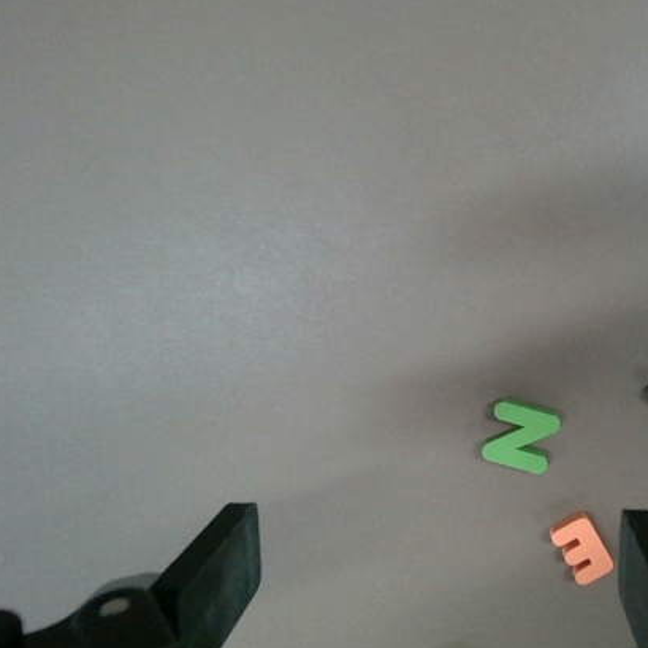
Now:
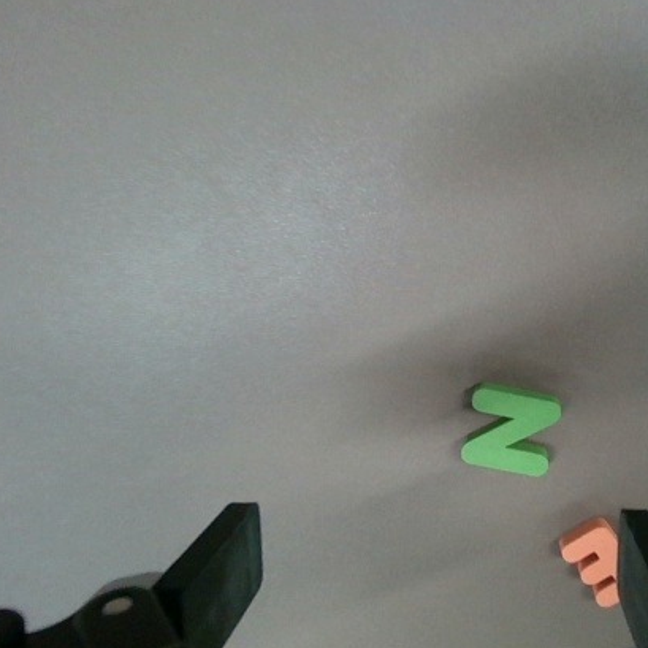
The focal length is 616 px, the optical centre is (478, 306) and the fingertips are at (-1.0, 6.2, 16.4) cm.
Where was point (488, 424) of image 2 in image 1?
[504, 430]
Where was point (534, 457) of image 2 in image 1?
[537, 458]
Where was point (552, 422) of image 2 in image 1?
[552, 431]
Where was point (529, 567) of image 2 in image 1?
[523, 550]
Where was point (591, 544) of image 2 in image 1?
[575, 531]
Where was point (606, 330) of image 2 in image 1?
[595, 365]
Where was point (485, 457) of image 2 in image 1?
[500, 455]
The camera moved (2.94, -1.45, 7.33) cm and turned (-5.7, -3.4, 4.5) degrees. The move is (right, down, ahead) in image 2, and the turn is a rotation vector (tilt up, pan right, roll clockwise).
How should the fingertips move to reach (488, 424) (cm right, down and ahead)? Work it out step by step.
Match in image 1: (504, 430)
Lens distortion: small
Corrected for the turn = (504, 430) rotated by (5.7, 3.4, -4.5) degrees = (547, 364)
Parallax in y = 364 - 424 = -60 px
Pixels from centre = 364 - 306 = 58 px
Depth = (focal length × move down - pixels from centre × move ahead) / parallax = (616 × (-1.45) - 58 × 7.33) / (-60) = (-893.2 - 425.14) / (-60) = -1318.34 / (-60) = 22.0 cm
Right of the camera = (x - centre x) × depth / focal length = (488 - 478) × 22.0 / 616 = 0.4 cm
Down from the camera = (y - centre y) × depth / focal length = (424 - 306) × 22.0 / 616 = 4.2 cm
Offset = (right, down, depth) - fingertips = (0.4, 4.2, 22.0) - (-1.0, 6.2, 16.4) = (1.4, -2.0, 5.6) cm
Between the fingers? no
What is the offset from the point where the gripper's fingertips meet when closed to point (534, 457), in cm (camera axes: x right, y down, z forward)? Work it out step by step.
Match in image 1: (537, 458)
Lens distortion: small
Corrected for the turn = (537, 458) rotated by (5.7, 3.4, -4.5) degrees = (582, 389)
Parallax in y = 389 - 457 = -68 px
Pixels from centre = 389 - 306 = 83 px
Depth = (focal length × move down - pixels from centre × move ahead) / parallax = (616 × (-1.45) - 83 × 7.33) / (-68) = (-893.2 - 608.39) / (-68) = -1501.59 / (-68) = 22.1 cm
Right of the camera = (x - centre x) × depth / focal length = (534 - 478) × 22.1 / 616 = 2.0 cm
Down from the camera = (y - centre y) × depth / focal length = (457 - 306) × 22.1 / 616 = 5.4 cm
Offset = (right, down, depth) - fingertips = (2.0, 5.4, 22.1) - (-1.0, 6.2, 16.4) = (3.0, -0.8, 5.7) cm
Between the fingers? no
